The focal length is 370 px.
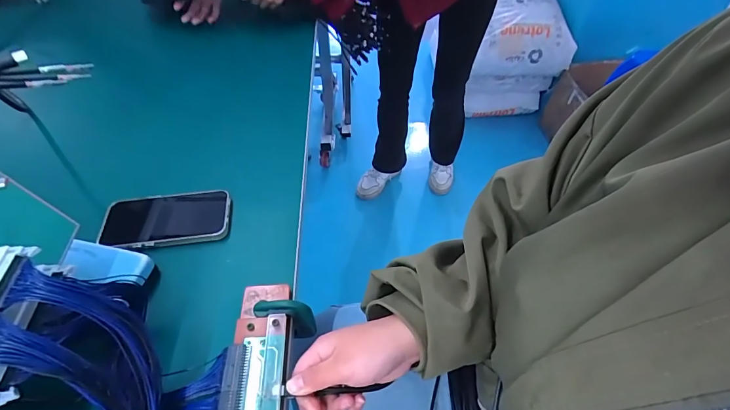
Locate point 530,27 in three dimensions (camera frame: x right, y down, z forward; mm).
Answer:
(649, -695, 1467)

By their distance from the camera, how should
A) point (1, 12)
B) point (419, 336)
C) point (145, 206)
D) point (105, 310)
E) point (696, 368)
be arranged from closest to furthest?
point (696, 368) < point (105, 310) < point (419, 336) < point (145, 206) < point (1, 12)

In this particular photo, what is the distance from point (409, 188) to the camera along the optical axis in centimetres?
149.6

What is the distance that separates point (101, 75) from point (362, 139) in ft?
3.039

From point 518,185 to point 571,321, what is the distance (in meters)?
0.184

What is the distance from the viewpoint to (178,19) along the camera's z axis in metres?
0.709

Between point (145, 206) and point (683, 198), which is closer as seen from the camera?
point (683, 198)

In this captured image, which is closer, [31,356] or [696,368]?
[696,368]

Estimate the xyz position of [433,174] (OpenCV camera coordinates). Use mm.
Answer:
(265, -118, 1447)

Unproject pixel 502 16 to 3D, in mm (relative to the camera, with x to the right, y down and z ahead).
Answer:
(542, -743, 1476)

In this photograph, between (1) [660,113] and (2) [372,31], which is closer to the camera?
(1) [660,113]

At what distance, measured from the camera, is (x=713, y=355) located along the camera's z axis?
6.42 inches

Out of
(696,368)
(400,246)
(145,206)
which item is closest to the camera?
(696,368)

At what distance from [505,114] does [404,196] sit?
0.704m

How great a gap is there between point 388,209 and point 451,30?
66.0 centimetres

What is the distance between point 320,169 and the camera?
1.493 meters

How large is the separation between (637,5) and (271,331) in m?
1.860

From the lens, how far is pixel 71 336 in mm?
274

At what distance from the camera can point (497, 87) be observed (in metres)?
1.587

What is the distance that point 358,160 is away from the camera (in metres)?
1.497

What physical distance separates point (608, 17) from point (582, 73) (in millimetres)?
225

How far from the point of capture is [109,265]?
39.4cm

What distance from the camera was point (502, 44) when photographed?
148.3 centimetres
